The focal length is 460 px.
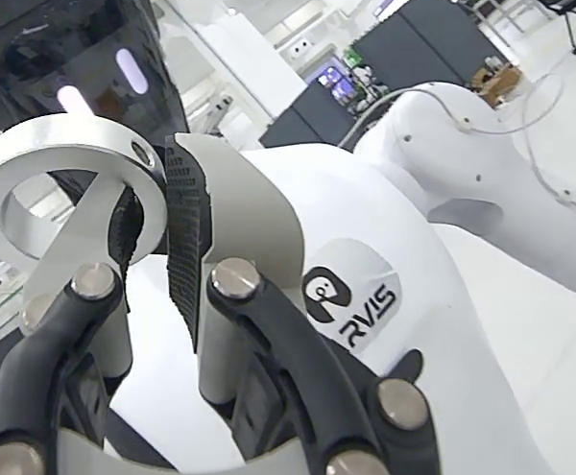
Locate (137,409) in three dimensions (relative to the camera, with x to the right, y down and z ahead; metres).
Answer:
(-0.098, 0.111, 0.297)

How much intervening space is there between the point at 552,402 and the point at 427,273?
1675 mm

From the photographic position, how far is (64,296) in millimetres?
81

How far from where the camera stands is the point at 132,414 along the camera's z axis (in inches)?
11.70

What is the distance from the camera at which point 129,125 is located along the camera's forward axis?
334 millimetres

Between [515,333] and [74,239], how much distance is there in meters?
2.285

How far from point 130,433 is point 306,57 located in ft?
20.591

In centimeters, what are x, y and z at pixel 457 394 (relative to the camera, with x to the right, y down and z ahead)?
(10.6, 10.1, 33.4)

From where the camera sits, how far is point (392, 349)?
0.301m

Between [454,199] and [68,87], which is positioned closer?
[68,87]

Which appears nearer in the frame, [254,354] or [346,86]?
[254,354]

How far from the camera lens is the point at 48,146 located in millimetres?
99

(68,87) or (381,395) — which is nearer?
(381,395)

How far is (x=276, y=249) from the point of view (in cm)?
9.9

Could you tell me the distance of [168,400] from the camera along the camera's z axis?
295 mm

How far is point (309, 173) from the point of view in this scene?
14.50 inches

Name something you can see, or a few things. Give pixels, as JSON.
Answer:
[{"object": "held ring", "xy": [61, 138]}]

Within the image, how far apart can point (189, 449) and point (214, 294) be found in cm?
24.0
